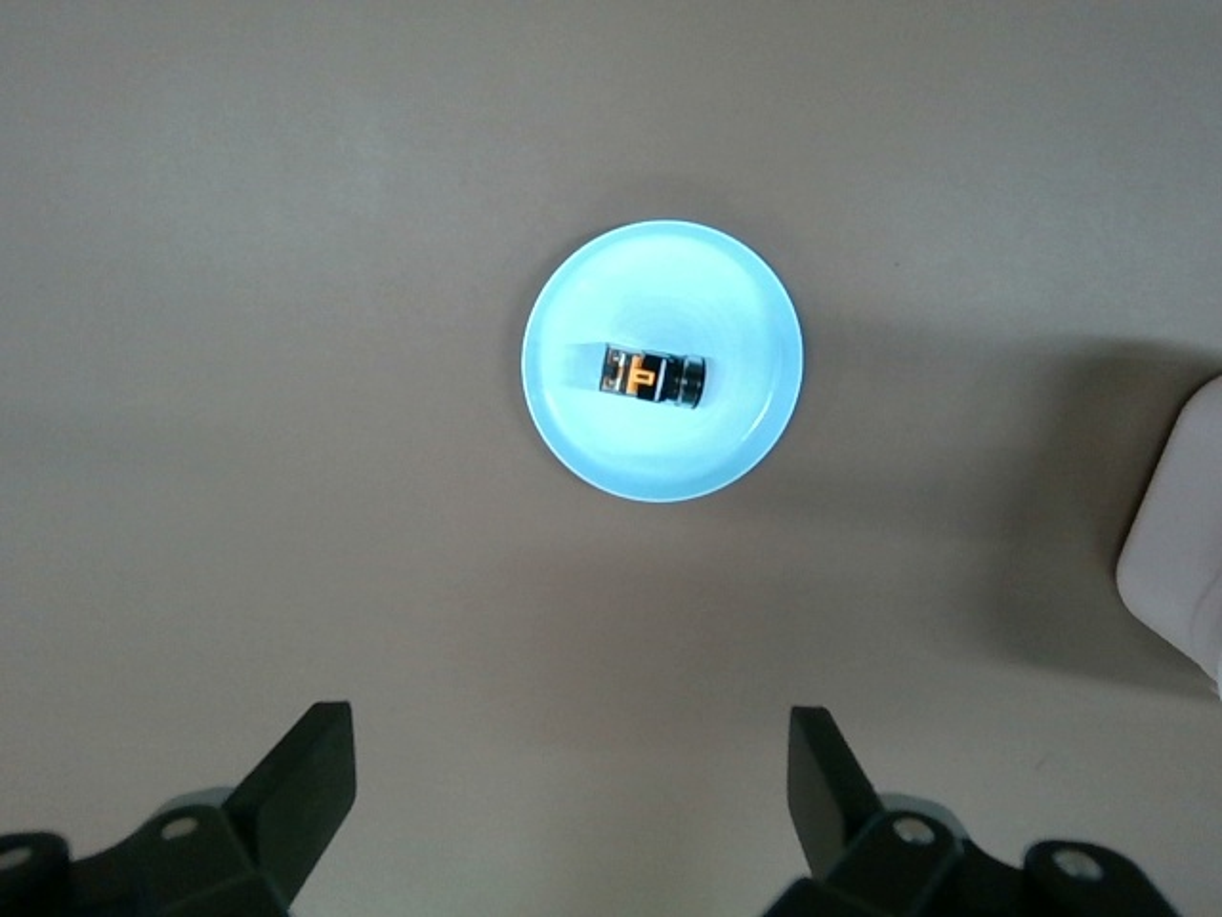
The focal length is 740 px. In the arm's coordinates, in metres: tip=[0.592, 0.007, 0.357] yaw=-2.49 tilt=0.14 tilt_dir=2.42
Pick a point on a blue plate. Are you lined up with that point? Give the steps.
Blue plate: at (673, 287)
Going straight down, the gripper lands at: (587, 440)
Gap right in the image ≈ 0.060 m
Gap up in the image ≈ 0.102 m
Image right, in the arm's axes = (cos(yaw), sin(yaw)) = (cos(-2.49), sin(-2.49)) = (-0.795, -0.606)
Image up, in the arm's axes = (-sin(yaw), cos(yaw)) = (0.606, -0.795)
Move = gap right · image right + gap up · image up = 0.060 · (-0.795, -0.606) + 0.102 · (0.606, -0.795) = (0.014, -0.117) m
New position = tip + move = (0.592, 0.007) + (0.014, -0.117) = (0.606, -0.110) m
Distance to move = √(0.014² + (-0.117)²) = 0.118 m
Lined up (within 0.02 m)? 0.118 ≥ 0.02, so no
